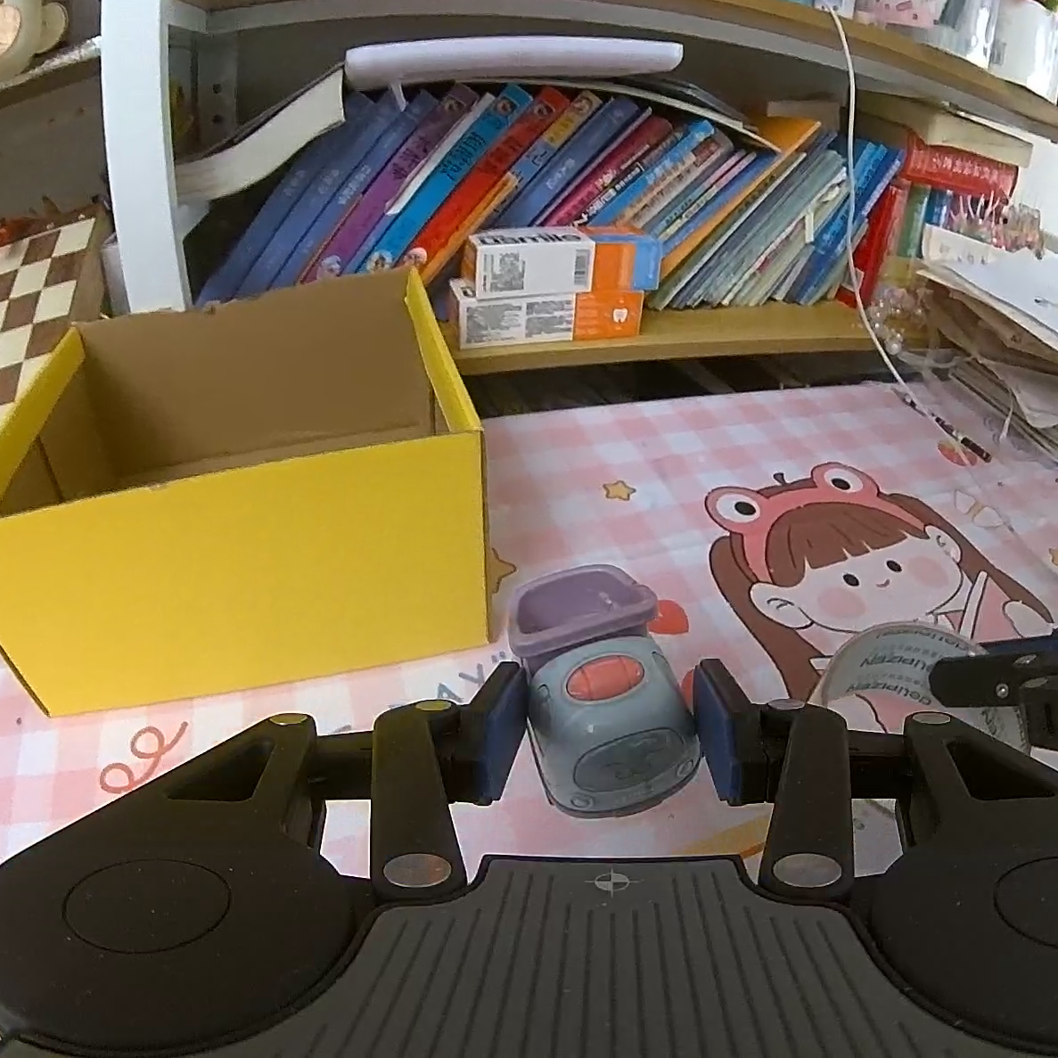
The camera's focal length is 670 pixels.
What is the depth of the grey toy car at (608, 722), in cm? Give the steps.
Real size ~ 5.8 cm
Edges: (562, 572), (636, 810)
Size in the image = sqrt((636 - 562)**2 + (810 - 572)**2) = 249 px
Depth = focal length * real size / size in the image = 670 * 5.8 / 249 = 15.6 cm
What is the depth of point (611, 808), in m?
0.14
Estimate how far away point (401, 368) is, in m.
0.42
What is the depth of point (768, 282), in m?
0.60
